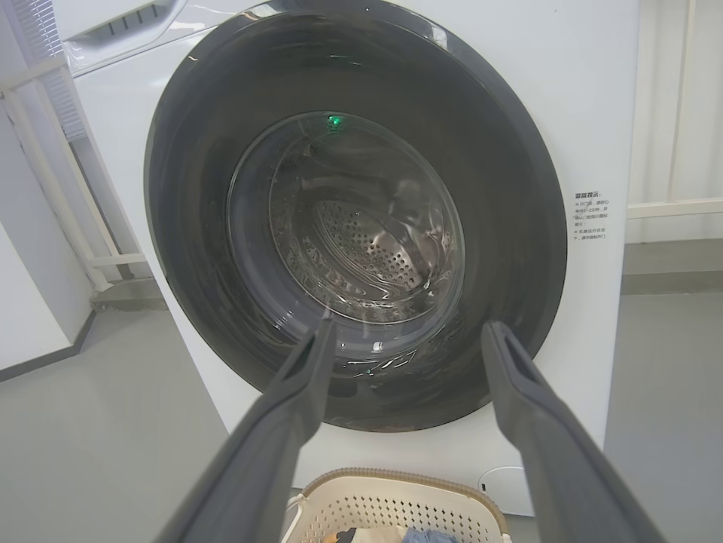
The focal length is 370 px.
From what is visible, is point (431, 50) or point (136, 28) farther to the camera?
point (136, 28)

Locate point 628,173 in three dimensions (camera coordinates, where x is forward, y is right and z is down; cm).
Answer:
(31.6, 23.8, -8.9)

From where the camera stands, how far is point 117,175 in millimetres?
511

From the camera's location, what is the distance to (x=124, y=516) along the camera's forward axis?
72.8 cm

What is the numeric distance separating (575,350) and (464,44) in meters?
0.322

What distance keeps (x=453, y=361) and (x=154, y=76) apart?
459mm

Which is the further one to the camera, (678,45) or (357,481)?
(678,45)

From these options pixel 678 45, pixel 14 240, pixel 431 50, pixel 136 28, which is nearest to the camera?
pixel 431 50

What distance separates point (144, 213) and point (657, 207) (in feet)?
4.367

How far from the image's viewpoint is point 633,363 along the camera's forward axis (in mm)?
795

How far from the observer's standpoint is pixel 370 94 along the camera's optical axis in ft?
1.139

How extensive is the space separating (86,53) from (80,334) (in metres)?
1.580

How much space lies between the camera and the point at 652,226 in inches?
46.15

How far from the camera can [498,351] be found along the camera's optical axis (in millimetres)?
88

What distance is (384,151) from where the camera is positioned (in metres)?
0.396

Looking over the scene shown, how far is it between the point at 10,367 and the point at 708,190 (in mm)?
2536

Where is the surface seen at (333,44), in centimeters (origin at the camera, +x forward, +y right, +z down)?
(32.9, -2.4, -19.1)

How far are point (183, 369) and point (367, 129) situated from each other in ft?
3.737

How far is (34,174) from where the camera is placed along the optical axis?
174.1 cm

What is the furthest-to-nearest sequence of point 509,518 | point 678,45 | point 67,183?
point 67,183 → point 678,45 → point 509,518

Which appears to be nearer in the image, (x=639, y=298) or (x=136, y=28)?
(x=136, y=28)

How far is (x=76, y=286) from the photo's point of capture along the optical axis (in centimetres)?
179.6

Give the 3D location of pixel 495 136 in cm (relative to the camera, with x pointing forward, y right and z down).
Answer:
(30.8, 11.0, -11.2)
